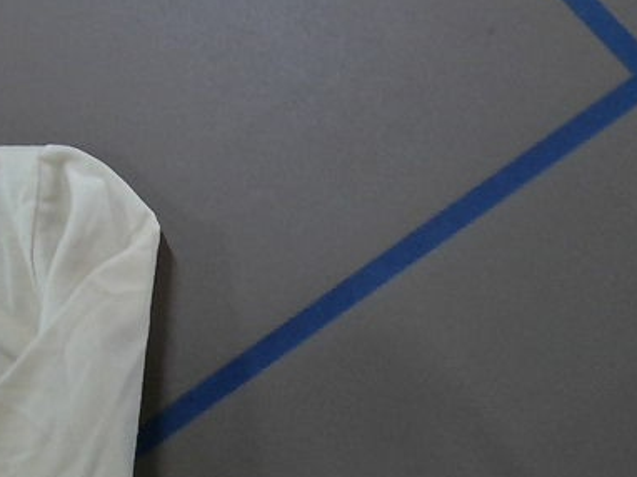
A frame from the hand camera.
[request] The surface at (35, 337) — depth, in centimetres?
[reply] 29.9
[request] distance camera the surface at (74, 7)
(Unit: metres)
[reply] 0.340
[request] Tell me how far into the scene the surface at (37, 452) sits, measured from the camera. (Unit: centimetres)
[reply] 28.2
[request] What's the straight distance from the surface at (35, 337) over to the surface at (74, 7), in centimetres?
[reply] 15.0
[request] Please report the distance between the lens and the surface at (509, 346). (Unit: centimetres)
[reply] 28.6
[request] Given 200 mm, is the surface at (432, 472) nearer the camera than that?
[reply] No.
